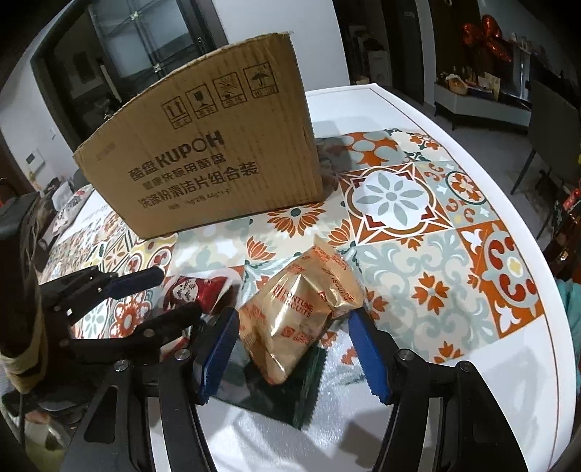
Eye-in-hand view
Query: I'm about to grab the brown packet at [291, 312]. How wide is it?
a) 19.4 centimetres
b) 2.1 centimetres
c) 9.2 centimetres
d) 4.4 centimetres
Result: d)
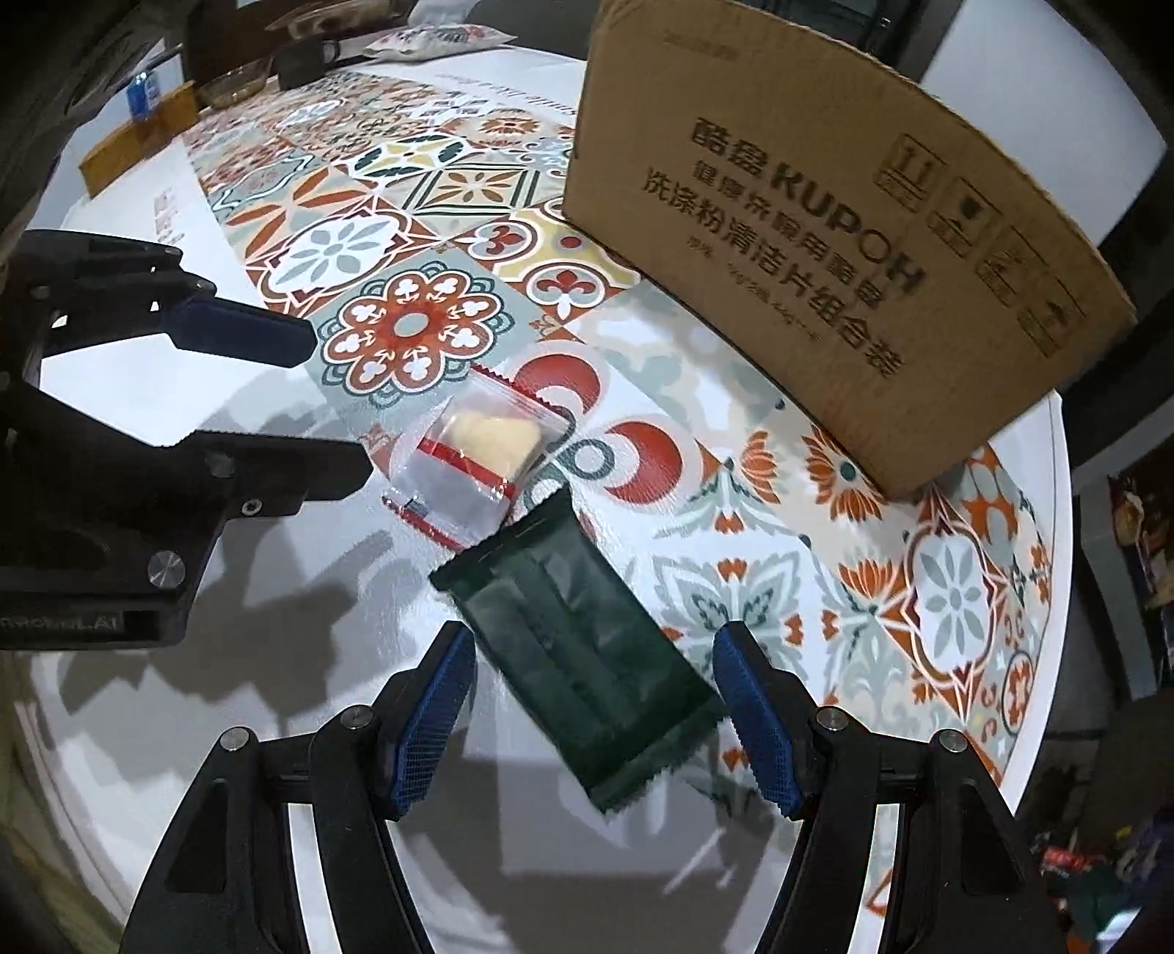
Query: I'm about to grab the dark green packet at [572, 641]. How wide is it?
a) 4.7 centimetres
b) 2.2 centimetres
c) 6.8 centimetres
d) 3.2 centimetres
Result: a)
